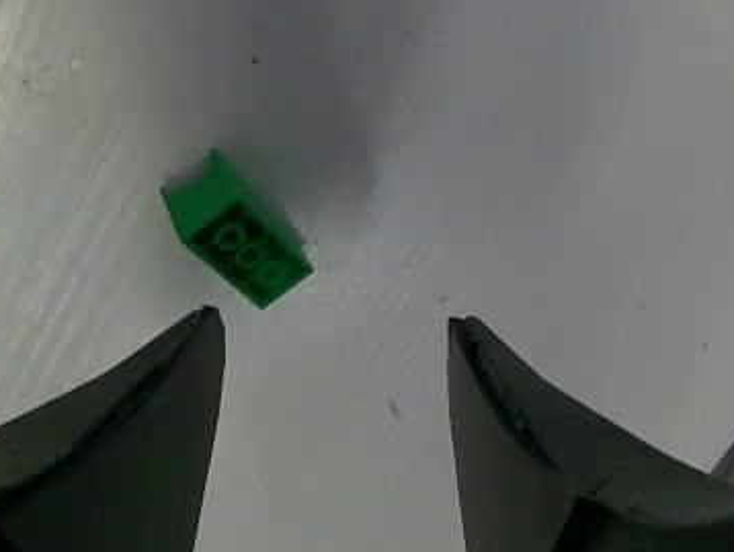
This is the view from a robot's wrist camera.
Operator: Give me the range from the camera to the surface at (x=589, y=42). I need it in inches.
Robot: Looks like 7.3 in.
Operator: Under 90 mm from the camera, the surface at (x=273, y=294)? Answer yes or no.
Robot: no
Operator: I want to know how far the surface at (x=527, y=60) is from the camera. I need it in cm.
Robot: Estimated at 18.3 cm.
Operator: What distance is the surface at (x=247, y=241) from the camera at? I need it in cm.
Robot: Somewhere near 17.4 cm.
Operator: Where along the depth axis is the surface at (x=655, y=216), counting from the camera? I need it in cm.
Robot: Depth: 21.0 cm.
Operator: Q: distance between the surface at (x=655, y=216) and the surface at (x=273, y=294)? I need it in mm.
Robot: About 102 mm apart.
